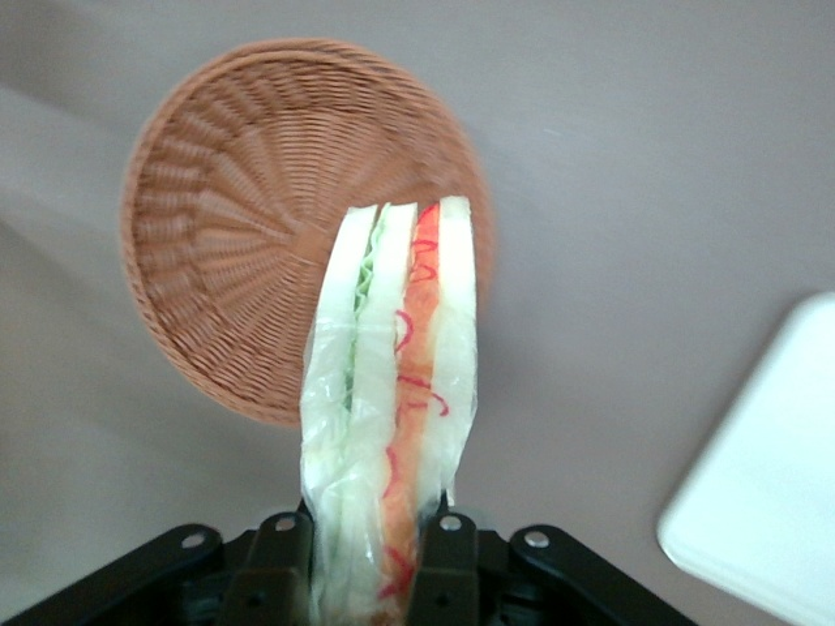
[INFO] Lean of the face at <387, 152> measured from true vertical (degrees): 88
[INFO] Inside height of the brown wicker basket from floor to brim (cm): 5
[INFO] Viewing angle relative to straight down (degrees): 11
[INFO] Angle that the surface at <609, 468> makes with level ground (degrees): 0
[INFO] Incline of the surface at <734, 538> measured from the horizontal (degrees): 1
